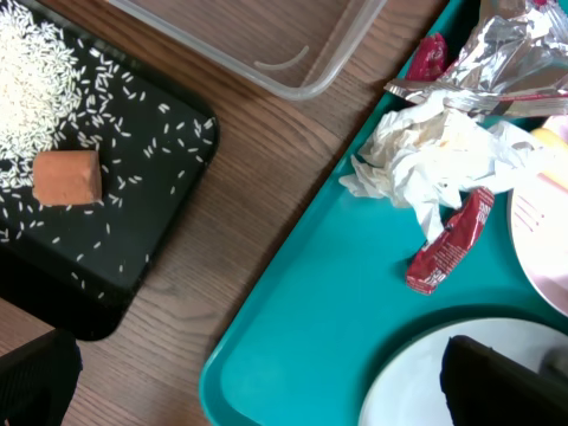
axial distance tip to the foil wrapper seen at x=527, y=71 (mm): 168
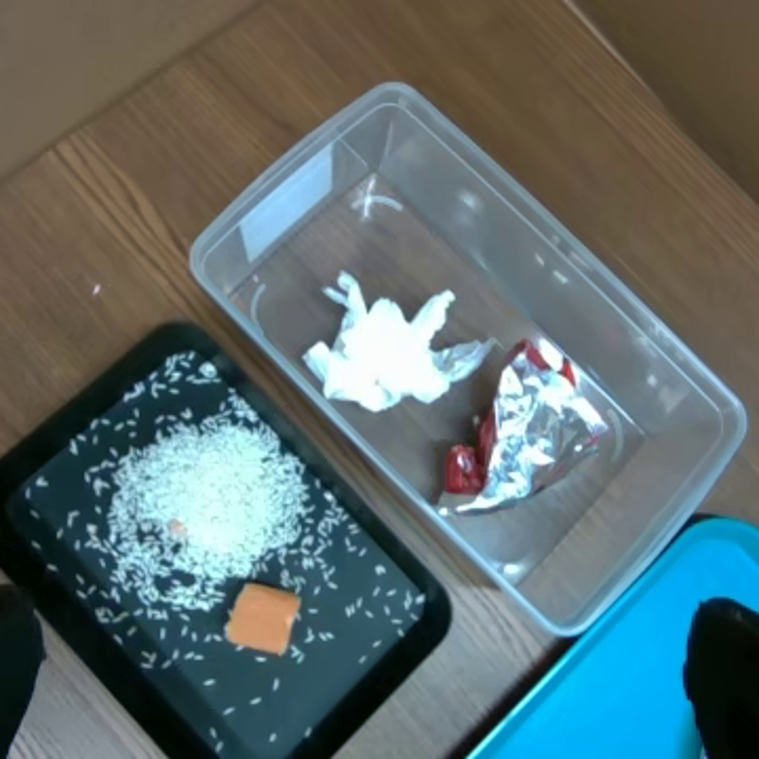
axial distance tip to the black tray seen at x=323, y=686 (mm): 244
